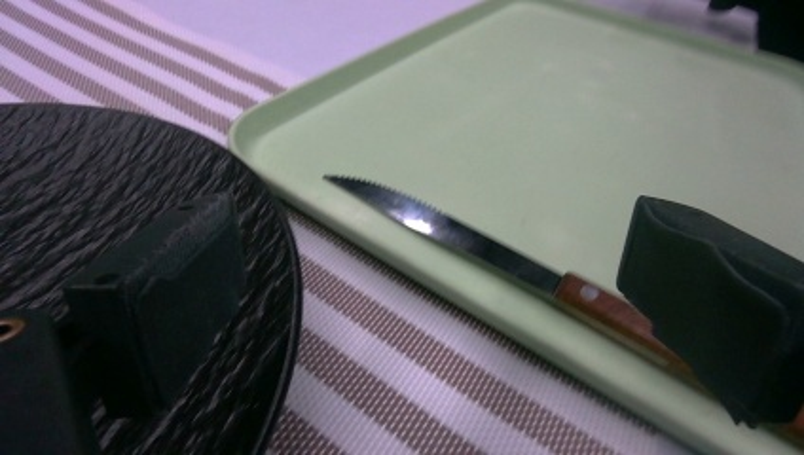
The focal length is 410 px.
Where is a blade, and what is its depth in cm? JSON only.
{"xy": [402, 207], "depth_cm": 17.7}
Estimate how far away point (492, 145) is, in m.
0.222
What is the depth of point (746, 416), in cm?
6.2
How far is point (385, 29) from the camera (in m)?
0.336
